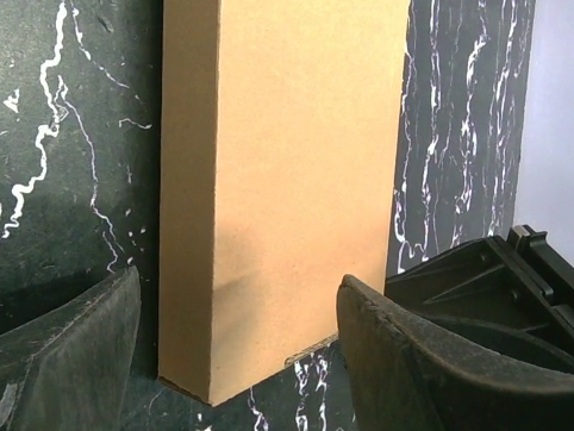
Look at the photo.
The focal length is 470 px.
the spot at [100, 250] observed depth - 15 cm
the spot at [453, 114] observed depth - 41 cm
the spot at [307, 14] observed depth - 17 cm
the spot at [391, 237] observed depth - 34 cm
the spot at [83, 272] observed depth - 14 cm
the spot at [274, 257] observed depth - 17 cm
